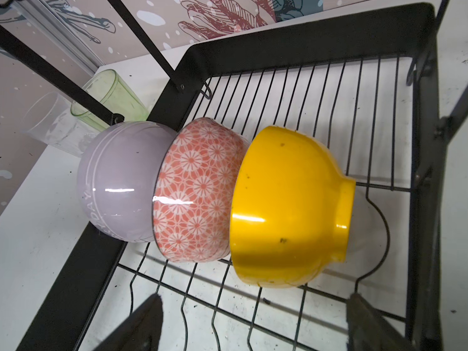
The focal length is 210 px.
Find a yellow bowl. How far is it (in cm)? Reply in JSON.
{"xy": [294, 193], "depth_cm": 11.3}
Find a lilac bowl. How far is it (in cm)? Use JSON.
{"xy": [122, 157], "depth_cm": 16.7}
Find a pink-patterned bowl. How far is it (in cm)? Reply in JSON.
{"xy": [206, 152], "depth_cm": 14.1}
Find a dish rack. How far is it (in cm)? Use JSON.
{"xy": [315, 78], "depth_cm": 26.7}
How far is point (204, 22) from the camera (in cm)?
44.8
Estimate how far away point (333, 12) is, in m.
0.36
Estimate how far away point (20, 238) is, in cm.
37.6
